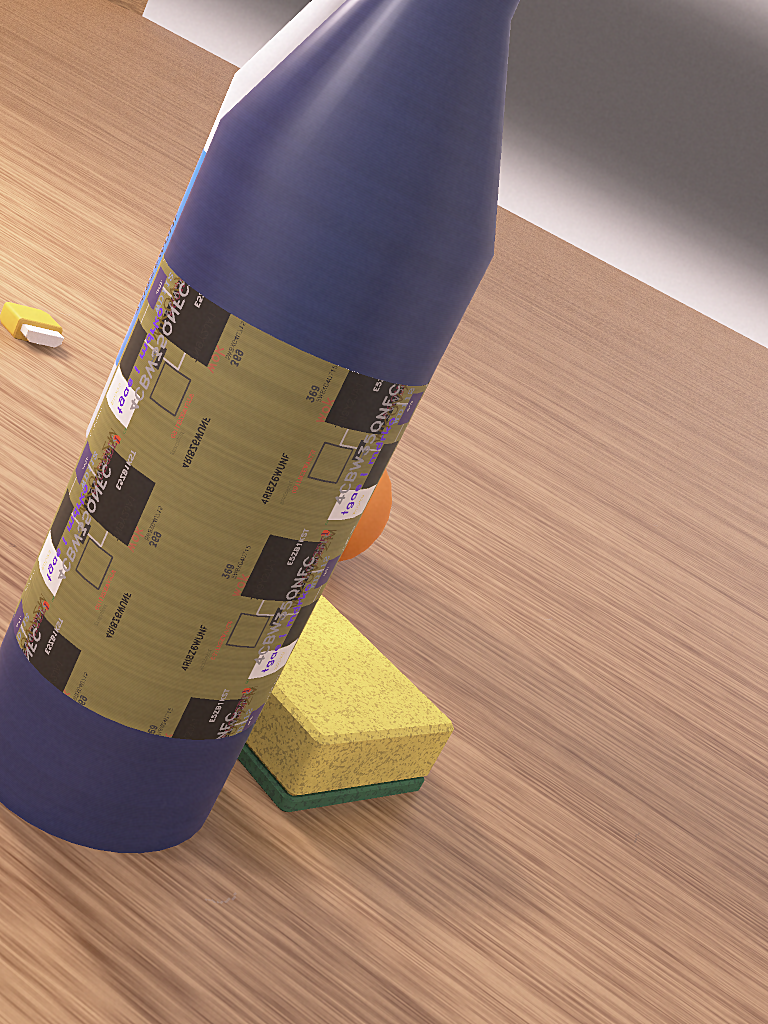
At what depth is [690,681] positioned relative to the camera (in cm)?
67.6

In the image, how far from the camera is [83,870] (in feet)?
1.029

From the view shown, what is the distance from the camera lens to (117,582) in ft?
0.978

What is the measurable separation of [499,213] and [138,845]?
4.338 m

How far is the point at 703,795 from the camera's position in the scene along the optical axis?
54.2cm

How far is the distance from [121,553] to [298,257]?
0.284 feet

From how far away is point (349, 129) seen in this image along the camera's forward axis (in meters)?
0.265

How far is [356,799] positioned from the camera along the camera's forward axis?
40.2 centimetres

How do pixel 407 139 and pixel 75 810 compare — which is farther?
pixel 75 810

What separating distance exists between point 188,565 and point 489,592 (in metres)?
0.377

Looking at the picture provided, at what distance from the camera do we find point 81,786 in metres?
0.315

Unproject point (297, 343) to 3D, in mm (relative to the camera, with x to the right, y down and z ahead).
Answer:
(-20, -39, 275)

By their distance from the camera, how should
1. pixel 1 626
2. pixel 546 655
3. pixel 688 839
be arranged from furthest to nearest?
pixel 546 655 → pixel 688 839 → pixel 1 626

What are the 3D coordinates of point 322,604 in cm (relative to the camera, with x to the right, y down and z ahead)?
(-2.4, 3.6, 45.9)

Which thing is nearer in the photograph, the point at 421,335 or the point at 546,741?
the point at 421,335

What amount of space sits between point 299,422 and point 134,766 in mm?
105

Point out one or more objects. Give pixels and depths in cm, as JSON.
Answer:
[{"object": "plug", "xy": [31, 325], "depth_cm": 66.8}]

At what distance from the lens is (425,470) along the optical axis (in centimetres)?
81.5
